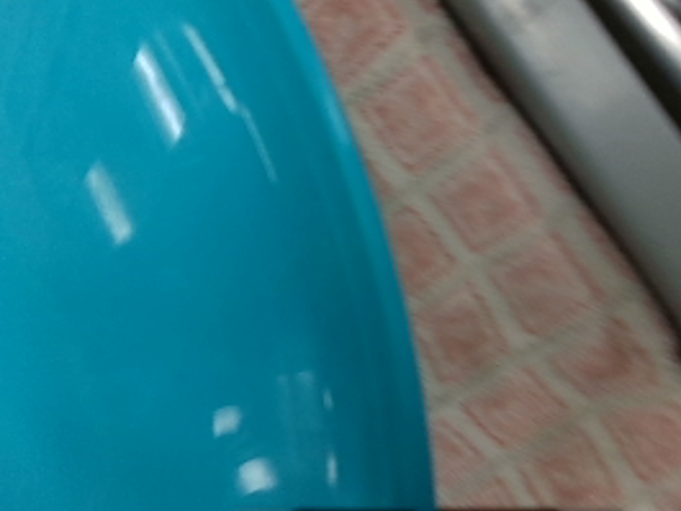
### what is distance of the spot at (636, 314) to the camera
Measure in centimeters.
The estimated depth of the spot at (636, 314) from the camera is 16 centimeters.

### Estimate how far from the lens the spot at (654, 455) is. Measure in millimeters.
In camera coordinates, the spot at (654, 455) has a depth of 166 millimeters.

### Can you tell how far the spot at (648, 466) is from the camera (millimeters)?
The distance between the lens and the spot at (648, 466) is 167 millimeters.

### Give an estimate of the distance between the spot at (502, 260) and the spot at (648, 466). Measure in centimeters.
In the real scene, the spot at (502, 260) and the spot at (648, 466) are separated by 5 centimeters, point to point.

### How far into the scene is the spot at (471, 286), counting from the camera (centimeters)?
The spot at (471, 286) lies at roughly 17 centimeters from the camera.

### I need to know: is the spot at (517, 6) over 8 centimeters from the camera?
yes

